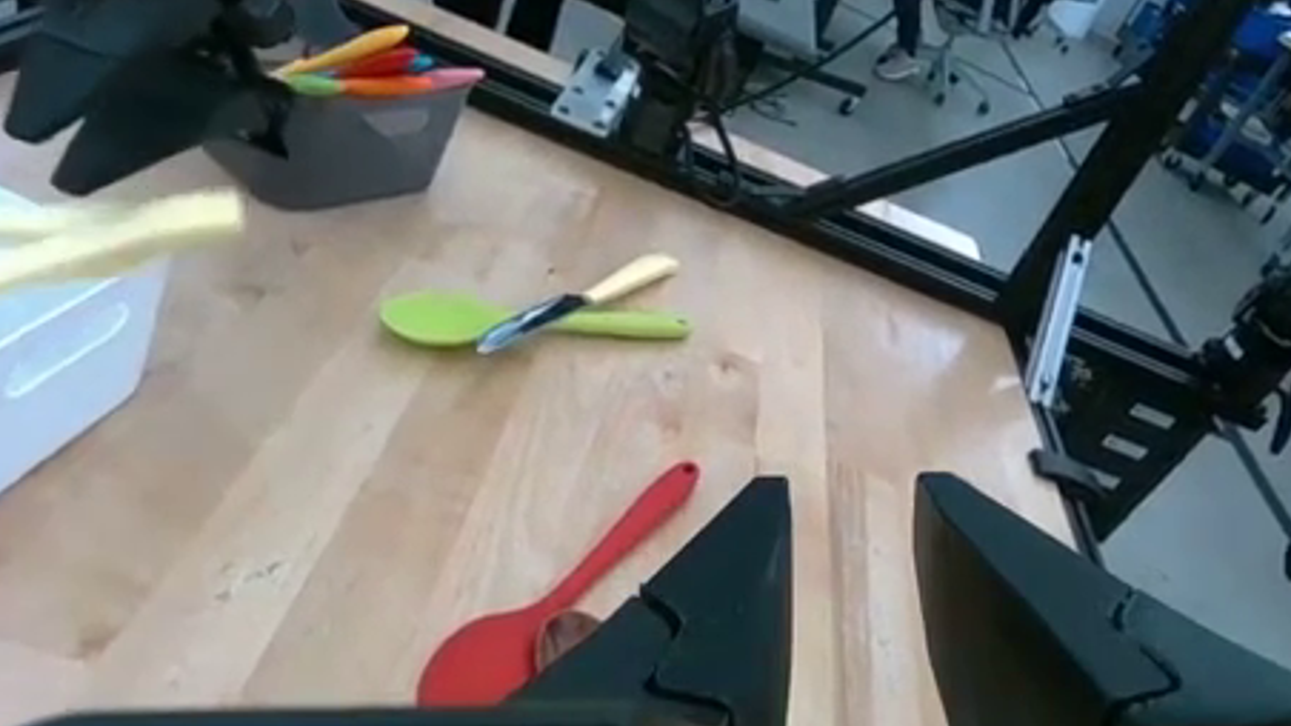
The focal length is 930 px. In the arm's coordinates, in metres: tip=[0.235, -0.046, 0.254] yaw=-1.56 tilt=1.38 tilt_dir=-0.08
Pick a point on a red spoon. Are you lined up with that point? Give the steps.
Red spoon: at (481, 664)
Spot straight below the gripper: below the picture
Offset right in the picture ≈ -0.015 m
Offset up in the picture ≈ 0.163 m
Picture right, in the arm's axes = (cos(yaw), sin(yaw)) = (cos(-1.56), sin(-1.56)) = (0.011, -1.000)
Picture up, in the arm's axes = (-sin(yaw), cos(yaw)) = (1.000, 0.011)
Move = offset right × picture right + offset up × picture up = -0.015 × (0.011, -1.000) + 0.163 × (1.000, 0.011) = (0.163, 0.017) m
Goal = tip + move = (0.235, -0.046) + (0.163, 0.017) = (0.398, -0.029) m
Length of the move = √(0.163² + 0.017²) = 0.164 m
Lined up (within 0.02 m)? 0.164 ≥ 0.02, so no
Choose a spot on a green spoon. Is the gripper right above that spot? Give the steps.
Green spoon: at (429, 318)
Spot straight below the gripper: below the picture
Offset right in the picture ≈ -0.099 m
Offset up in the picture ≈ 0.355 m
Picture right, in the arm's axes = (cos(yaw), sin(yaw)) = (cos(-1.56), sin(-1.56)) = (0.011, -1.000)
Picture up, in the arm's axes = (-sin(yaw), cos(yaw)) = (1.000, 0.011)
Move = offset right × picture right + offset up × picture up = -0.099 × (0.011, -1.000) + 0.355 × (1.000, 0.011) = (0.354, 0.103) m
Goal = tip + move = (0.235, -0.046) + (0.354, 0.103) = (0.589, 0.057) m
Length of the move = √(0.354² + 0.103²) = 0.369 m
Lined up (within 0.02 m)? 0.369 ≥ 0.02, so no
